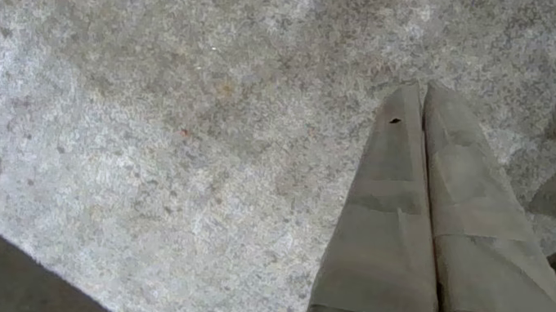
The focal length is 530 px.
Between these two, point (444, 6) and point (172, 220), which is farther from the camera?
point (172, 220)

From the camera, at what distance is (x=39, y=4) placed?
0.470m

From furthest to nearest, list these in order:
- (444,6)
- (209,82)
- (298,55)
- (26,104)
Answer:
(26,104) > (209,82) > (298,55) > (444,6)

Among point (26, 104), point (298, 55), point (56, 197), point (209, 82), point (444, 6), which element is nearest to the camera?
point (444, 6)

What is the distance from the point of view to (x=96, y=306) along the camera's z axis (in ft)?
2.043

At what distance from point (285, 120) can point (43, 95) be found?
21.8 centimetres

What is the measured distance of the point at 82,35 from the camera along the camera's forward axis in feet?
1.556

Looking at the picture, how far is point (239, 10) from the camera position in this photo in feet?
1.423

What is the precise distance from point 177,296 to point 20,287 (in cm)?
17.3

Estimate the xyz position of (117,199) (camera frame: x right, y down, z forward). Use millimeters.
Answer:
(-151, 41, 549)

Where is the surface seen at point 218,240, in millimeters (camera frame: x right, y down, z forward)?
(-56, 82, 547)

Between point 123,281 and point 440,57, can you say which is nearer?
point 440,57

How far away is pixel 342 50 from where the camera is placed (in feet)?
1.412

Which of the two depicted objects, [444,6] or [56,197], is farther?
[56,197]

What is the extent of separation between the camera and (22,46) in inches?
19.43

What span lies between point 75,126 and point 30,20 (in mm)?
98

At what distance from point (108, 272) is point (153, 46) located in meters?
0.259

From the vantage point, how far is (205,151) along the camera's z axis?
0.502 metres

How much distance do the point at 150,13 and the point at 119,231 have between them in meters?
0.229

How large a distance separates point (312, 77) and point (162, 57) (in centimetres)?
12.8

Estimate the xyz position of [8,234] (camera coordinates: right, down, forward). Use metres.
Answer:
(-0.269, 0.077, 0.599)

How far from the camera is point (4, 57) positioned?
503mm

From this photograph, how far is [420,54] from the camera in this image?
1.373ft
